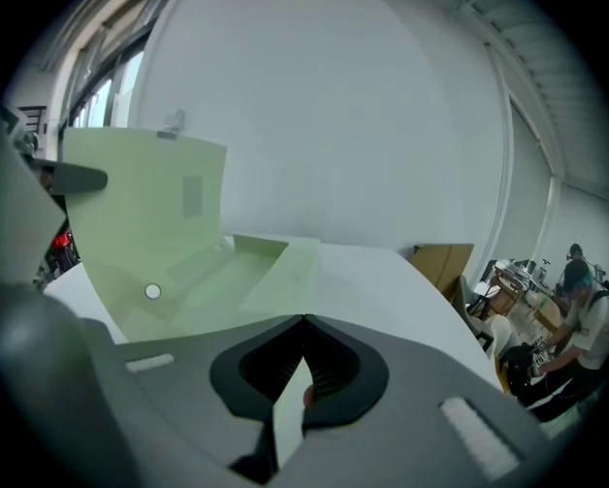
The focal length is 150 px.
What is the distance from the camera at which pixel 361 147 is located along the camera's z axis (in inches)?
18.21

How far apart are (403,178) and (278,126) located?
522mm

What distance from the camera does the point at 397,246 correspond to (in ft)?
2.029

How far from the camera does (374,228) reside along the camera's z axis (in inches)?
23.00

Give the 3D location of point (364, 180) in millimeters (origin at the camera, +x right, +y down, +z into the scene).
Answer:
(228, -240, 510)

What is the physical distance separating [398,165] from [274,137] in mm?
483

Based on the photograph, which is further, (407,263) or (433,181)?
(433,181)

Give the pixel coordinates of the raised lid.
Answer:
[137, 200]

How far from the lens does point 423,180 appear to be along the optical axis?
500mm

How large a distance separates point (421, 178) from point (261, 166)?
2.159 ft

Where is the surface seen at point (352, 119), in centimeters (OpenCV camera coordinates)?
(17.5, -44.9, 42.1)

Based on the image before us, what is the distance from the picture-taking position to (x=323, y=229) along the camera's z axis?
0.586 meters

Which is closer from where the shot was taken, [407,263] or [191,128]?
[407,263]

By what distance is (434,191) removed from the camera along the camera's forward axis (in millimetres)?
515

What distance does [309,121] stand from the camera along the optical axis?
0.429 metres

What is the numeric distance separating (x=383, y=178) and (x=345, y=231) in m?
0.262

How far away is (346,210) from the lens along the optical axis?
55.5 centimetres
